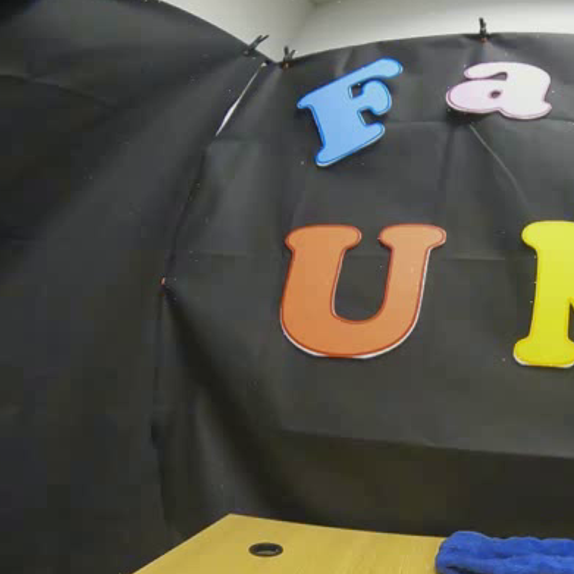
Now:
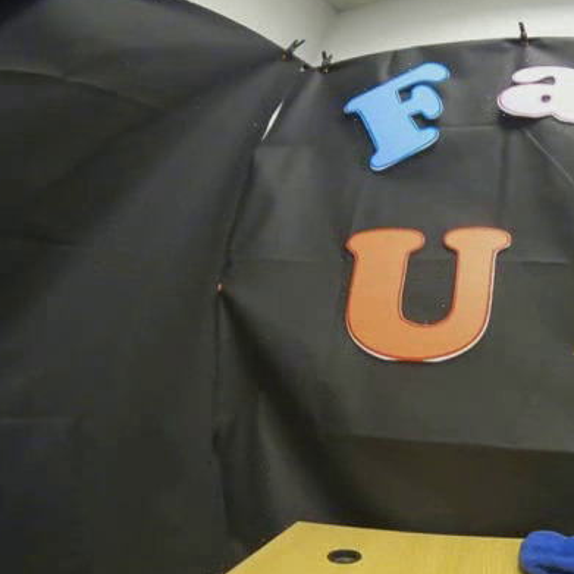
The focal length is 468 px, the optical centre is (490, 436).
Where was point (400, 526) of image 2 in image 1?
[326, 521]
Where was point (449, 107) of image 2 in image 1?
[398, 103]
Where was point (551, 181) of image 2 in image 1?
[491, 177]
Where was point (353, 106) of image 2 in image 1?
[305, 102]
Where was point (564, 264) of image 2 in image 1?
[498, 262]
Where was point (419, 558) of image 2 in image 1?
[337, 555]
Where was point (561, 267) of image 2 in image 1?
[495, 265]
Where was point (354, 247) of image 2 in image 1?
[293, 243]
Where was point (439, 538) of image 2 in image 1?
[363, 535]
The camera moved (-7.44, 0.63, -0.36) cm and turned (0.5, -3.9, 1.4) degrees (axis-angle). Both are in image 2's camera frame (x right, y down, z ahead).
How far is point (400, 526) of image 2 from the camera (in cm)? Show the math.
Same point in image 1: (326, 521)
Lens distortion: too large to triangulate
Estimated depth ≈ 82.6 cm
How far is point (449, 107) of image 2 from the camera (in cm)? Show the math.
Same point in image 1: (398, 103)
Lens distortion: too large to triangulate
Estimated depth ≈ 80.7 cm
